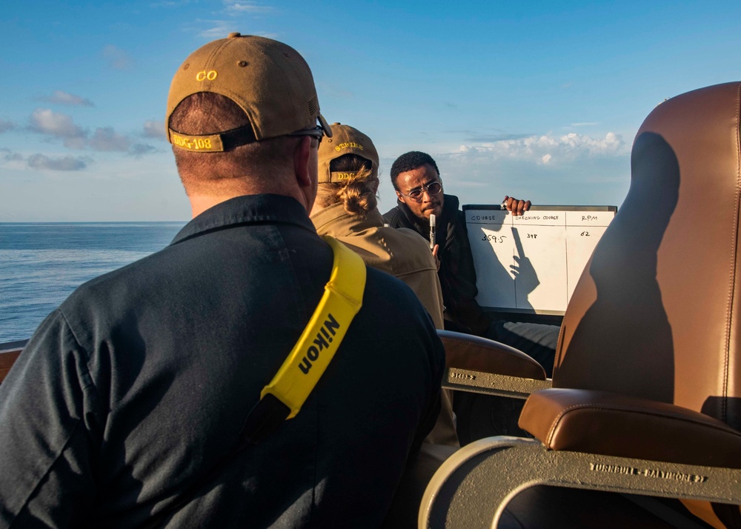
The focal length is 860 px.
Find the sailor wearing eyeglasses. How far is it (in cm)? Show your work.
Position in the image: (459, 255)
Endpoints: (397, 158), (548, 373)
Size in the image = √((548 - 397)² + (373 - 158)²) = 263 px
Real size ≈ 85.3 cm
Distance = focal length · real size / size in the image = 860 · 85.3 / 263 = 278.9 cm
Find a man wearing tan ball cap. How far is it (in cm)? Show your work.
Position in the image: (371, 236)
Endpoints: (331, 125), (458, 443)
Size in the image = √((458 - 331)² + (443 - 125)²) = 342 px
Real size ≈ 80.8 cm
Distance = focal length · real size / size in the image = 860 · 80.8 / 342 = 203.2 cm
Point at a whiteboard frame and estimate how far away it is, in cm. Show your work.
Position in the image: (487, 288)
Endpoints: (476, 297), (616, 207)
Size in the image = √((616 - 476)² + (297 - 207)²) = 166 px
Real size ≈ 53.7 cm
Distance = focal length · real size / size in the image = 860 · 53.7 / 166 = 278.2 cm
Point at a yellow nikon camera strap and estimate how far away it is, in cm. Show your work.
Position in the image: (310, 346)
Endpoints: (257, 442), (359, 257)
Size in the image = √((359 - 257)² + (442 - 257)²) = 211 px
Real size ≈ 32.2 cm
Distance = focal length · real size / size in the image = 860 · 32.2 / 211 = 131.2 cm
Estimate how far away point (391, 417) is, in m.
1.39
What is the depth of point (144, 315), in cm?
127.5
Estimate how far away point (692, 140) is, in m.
1.71
